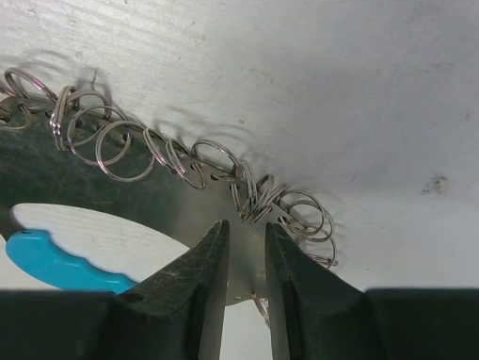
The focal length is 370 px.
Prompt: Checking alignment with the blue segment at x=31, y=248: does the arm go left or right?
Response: left

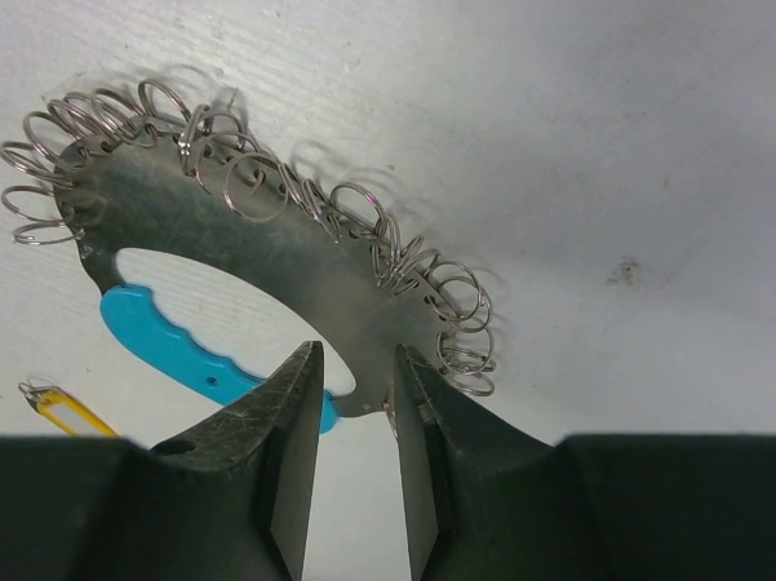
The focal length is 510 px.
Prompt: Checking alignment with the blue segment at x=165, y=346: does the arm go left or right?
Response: left

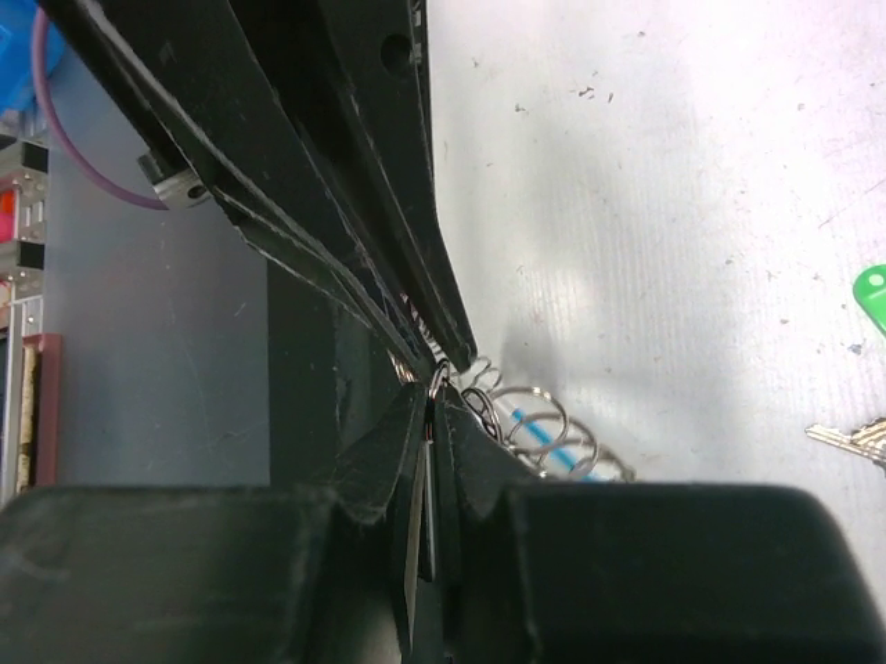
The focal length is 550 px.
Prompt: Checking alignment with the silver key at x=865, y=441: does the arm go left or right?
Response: right

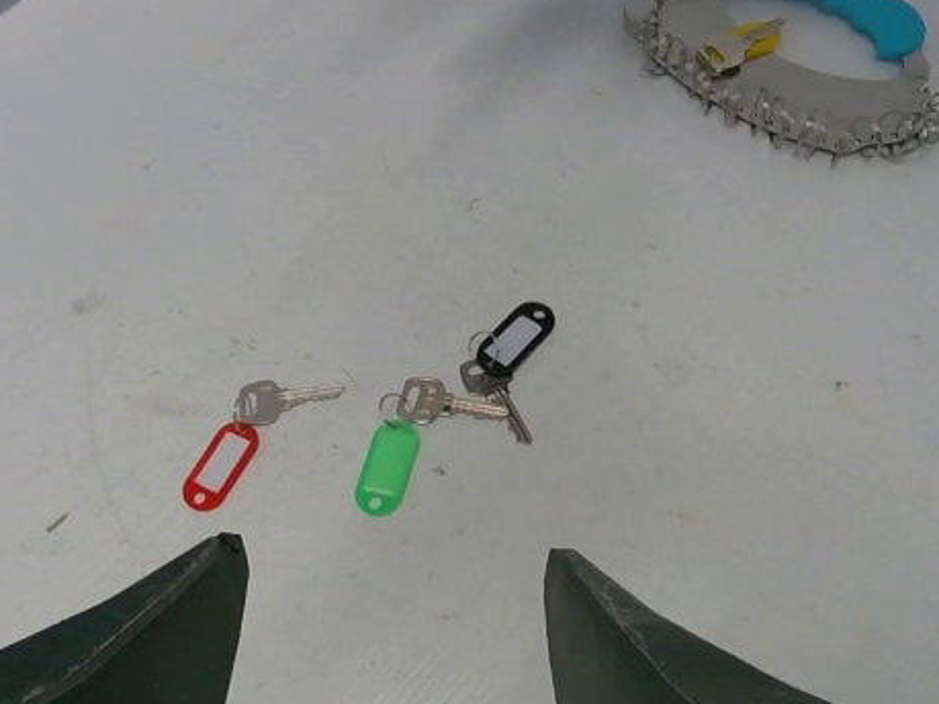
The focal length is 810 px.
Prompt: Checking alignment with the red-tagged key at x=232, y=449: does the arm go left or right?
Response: left

